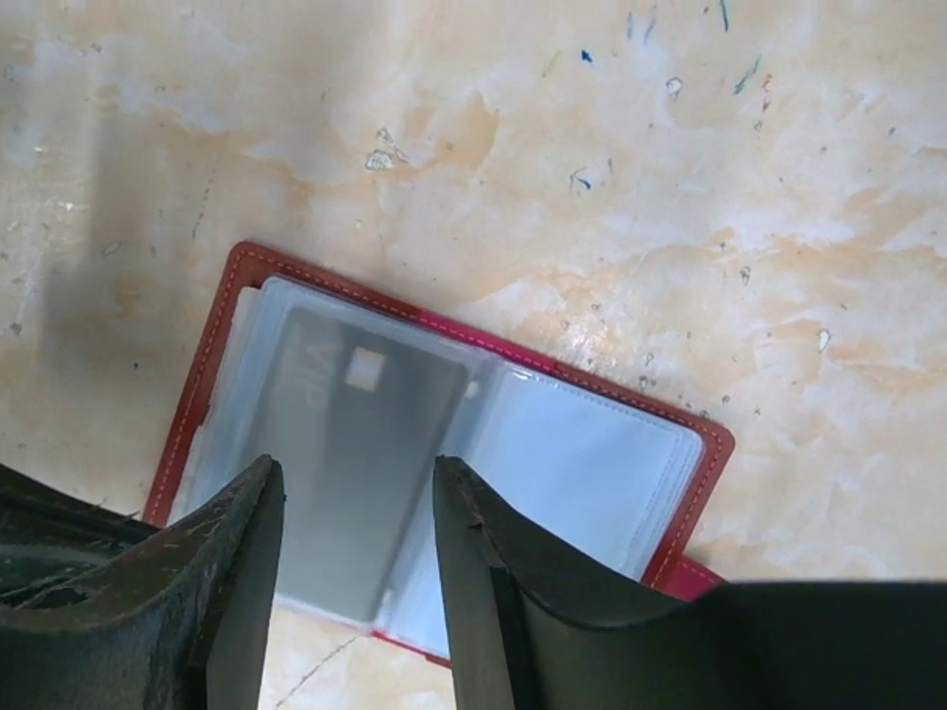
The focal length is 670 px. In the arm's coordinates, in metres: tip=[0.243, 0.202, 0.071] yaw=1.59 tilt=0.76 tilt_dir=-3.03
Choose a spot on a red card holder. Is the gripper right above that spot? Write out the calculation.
Red card holder: at (675, 576)
Where the gripper would land: (377, 427)
Offset right in the image ≈ 0.092 m
Offset up in the image ≈ -0.047 m
Image right, in the arm's axes = (cos(yaw), sin(yaw)) = (cos(1.59), sin(1.59)) = (-0.019, 1.000)
Image up, in the arm's axes = (-sin(yaw), cos(yaw)) = (-1.000, -0.019)
Move = offset right × image right + offset up × image up = 0.092 × (-0.019, 1.000) + (-0.047) × (-1.000, -0.019) = (0.045, 0.093) m
Goal = tip + move = (0.243, 0.202) + (0.045, 0.093) = (0.288, 0.295) m
Distance to move = √(0.045² + 0.093²) = 0.103 m
Lined up (within 0.02 m)? 0.103 ≥ 0.02, so no
